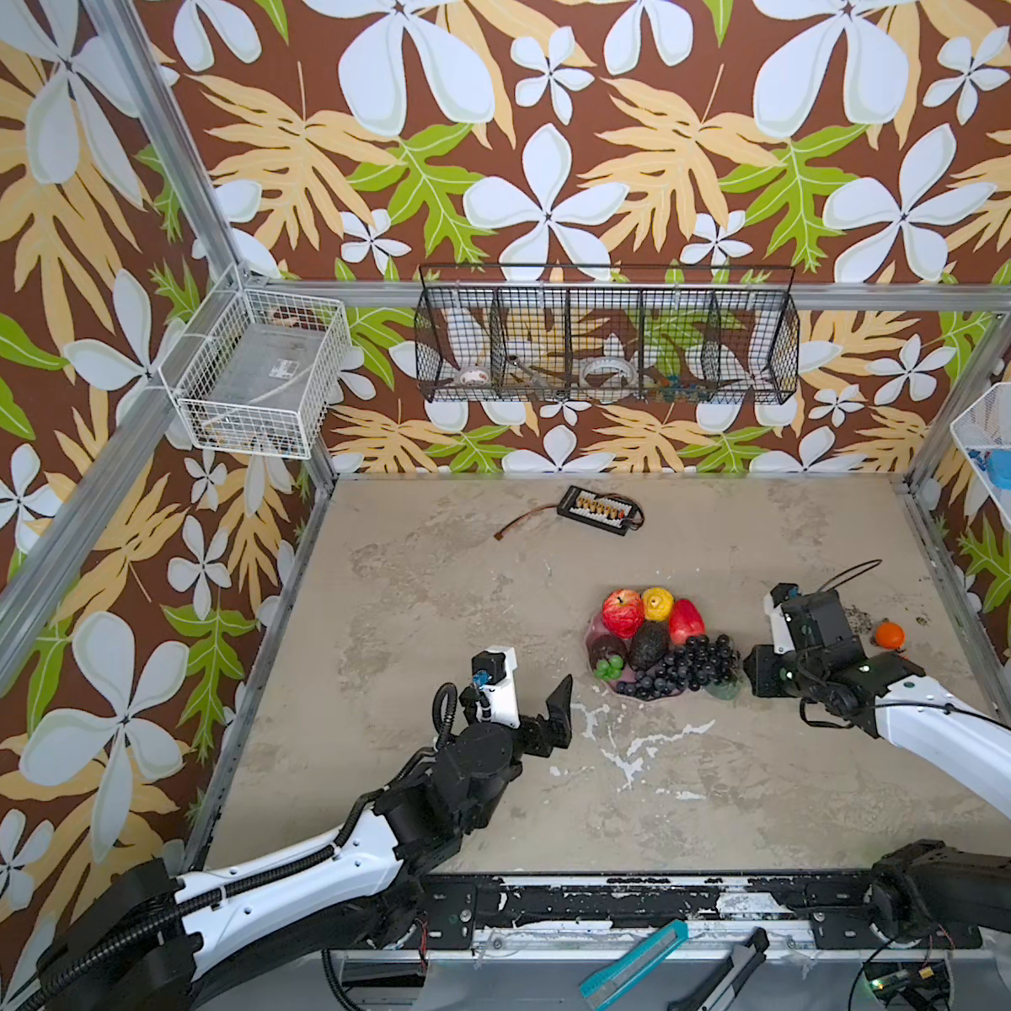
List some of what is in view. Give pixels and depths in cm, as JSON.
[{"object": "red apple", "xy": [622, 612], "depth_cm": 94.3}, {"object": "pink polka dot plate", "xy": [609, 682], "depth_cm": 92.6}, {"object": "black grape bunch", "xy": [662, 680], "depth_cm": 90.5}, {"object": "white wire basket", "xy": [256, 370], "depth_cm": 86.9}, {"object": "teal utility knife", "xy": [623, 970], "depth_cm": 71.4}, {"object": "black base rail", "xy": [440, 912], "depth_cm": 75.3}]
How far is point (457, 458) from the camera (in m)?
1.238
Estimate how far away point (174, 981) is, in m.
0.420
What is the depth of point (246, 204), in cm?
85.5
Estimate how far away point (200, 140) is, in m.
0.794
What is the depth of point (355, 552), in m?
1.107
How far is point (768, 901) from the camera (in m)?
0.770
